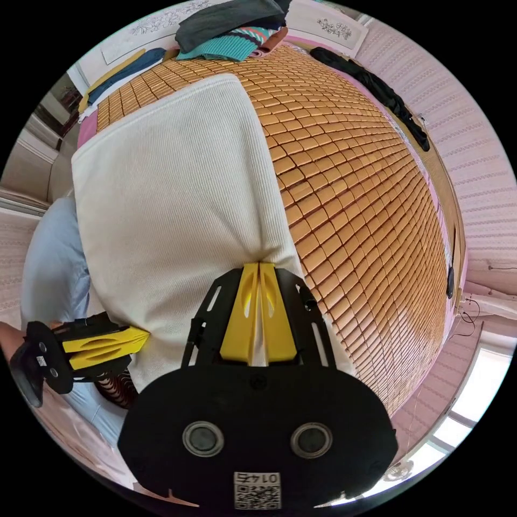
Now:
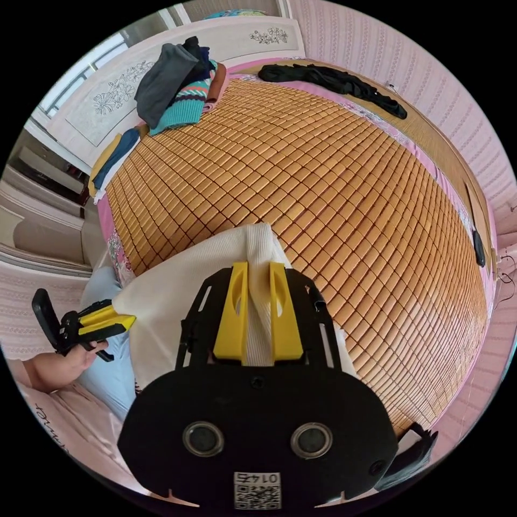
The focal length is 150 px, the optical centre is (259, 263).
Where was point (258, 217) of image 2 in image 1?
[304, 177]
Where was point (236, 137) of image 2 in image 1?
[287, 89]
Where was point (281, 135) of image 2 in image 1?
[332, 110]
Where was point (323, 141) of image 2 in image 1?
[367, 136]
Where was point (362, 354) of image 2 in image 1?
[361, 344]
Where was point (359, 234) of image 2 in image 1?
[382, 232]
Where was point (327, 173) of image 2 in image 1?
[368, 165]
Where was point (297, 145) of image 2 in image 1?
[346, 127]
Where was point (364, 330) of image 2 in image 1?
[368, 322]
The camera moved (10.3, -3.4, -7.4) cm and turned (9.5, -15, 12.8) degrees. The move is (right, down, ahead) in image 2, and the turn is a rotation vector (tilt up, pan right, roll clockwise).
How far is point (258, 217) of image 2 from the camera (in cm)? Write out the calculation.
Same point in image 1: (304, 177)
Lens distortion: too large to triangulate
Depth ≈ 29.5 cm
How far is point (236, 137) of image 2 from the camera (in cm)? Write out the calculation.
Same point in image 1: (287, 89)
Lens distortion: too large to triangulate
Depth ≈ 34.6 cm
